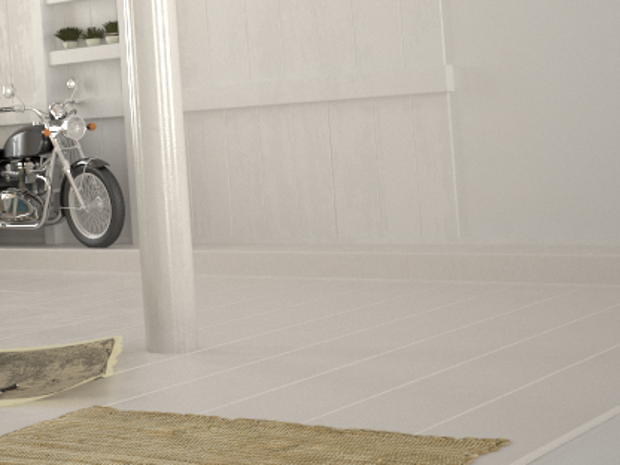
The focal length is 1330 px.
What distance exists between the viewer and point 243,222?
979cm

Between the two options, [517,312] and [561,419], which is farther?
[517,312]

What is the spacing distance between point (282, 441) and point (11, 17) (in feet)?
23.7

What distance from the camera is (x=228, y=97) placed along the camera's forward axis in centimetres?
966

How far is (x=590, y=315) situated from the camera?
695cm

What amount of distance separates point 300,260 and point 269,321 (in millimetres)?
1924

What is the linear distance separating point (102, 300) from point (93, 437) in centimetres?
381

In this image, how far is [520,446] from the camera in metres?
4.26

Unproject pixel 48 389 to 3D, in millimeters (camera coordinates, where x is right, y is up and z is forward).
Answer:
(-1002, -621, 5184)

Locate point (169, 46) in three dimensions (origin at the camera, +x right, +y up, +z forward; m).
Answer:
(-0.62, 0.83, 6.01)

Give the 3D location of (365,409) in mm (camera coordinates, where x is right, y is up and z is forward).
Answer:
(174, -597, 4815)

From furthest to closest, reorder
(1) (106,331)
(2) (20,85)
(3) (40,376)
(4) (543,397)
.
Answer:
(2) (20,85)
(1) (106,331)
(3) (40,376)
(4) (543,397)

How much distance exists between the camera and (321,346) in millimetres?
6183

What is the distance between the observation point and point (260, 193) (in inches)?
382

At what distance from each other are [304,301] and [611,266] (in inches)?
65.7

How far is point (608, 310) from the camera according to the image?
23.2ft

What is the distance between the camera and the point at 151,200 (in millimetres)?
6036

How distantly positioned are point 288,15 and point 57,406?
505 centimetres

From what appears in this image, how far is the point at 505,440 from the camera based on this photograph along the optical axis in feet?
14.1

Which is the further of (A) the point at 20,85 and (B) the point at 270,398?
(A) the point at 20,85

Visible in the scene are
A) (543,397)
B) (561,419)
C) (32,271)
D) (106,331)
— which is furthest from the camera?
(32,271)

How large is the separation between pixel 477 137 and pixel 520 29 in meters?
0.73
